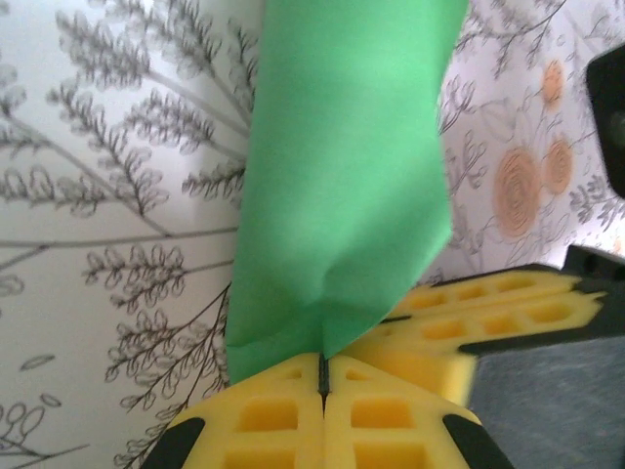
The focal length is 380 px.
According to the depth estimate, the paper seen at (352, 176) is 3.2 inches from the camera.
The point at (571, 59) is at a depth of 7.2 inches.
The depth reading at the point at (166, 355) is 3.2 inches.
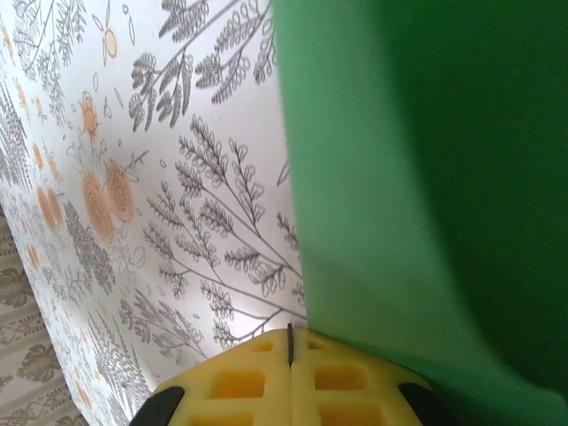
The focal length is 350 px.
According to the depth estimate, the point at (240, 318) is 4.5 inches from the camera.
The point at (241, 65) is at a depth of 3.2 inches.
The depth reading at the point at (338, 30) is 2.4 inches.
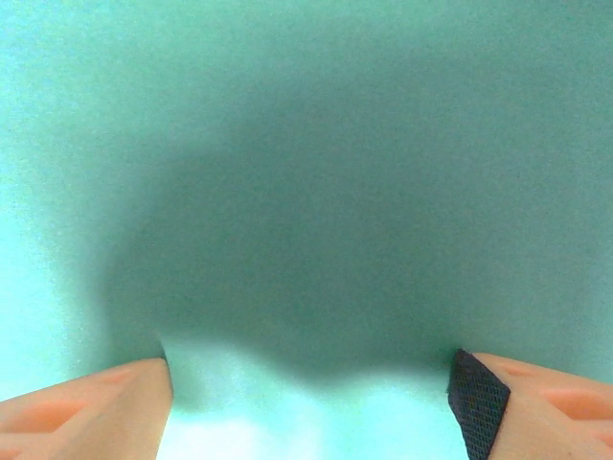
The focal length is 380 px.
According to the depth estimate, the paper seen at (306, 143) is 3.0 inches from the camera.
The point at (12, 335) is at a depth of 3.5 inches.
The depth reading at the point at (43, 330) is 3.5 inches.
